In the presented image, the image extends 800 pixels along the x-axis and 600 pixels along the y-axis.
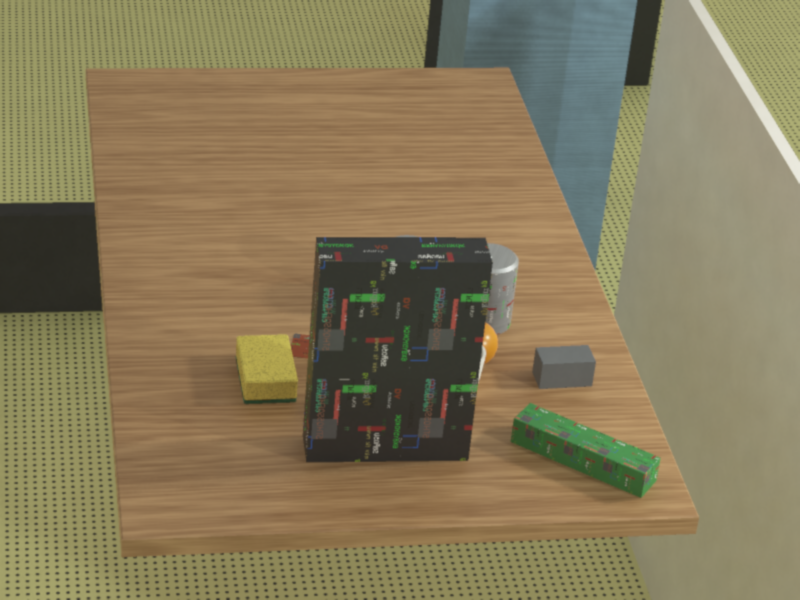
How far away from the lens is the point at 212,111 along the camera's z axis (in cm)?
340.8

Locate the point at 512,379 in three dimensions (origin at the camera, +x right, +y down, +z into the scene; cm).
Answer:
(15.0, 10.6, 285.8)

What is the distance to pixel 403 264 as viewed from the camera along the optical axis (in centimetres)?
252.4

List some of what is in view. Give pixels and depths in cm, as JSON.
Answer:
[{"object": "sponge", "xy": [266, 369], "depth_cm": 276.9}, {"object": "block", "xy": [563, 366], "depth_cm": 283.0}]

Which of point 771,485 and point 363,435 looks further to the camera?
point 771,485

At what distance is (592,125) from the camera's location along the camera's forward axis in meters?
4.010

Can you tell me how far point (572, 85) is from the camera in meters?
3.955

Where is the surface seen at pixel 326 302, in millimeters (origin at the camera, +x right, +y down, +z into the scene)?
(-87, 3, 2541)

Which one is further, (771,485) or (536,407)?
(771,485)

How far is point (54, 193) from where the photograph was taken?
4.736m

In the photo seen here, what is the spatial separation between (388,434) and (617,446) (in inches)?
11.38

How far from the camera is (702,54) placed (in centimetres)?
341.5

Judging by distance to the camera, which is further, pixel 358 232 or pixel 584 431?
pixel 358 232

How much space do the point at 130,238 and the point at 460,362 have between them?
0.672 meters

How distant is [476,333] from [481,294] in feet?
0.186

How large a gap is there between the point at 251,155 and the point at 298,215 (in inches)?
7.32

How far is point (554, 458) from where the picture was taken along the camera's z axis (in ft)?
8.901

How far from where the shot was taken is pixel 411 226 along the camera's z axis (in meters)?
3.164
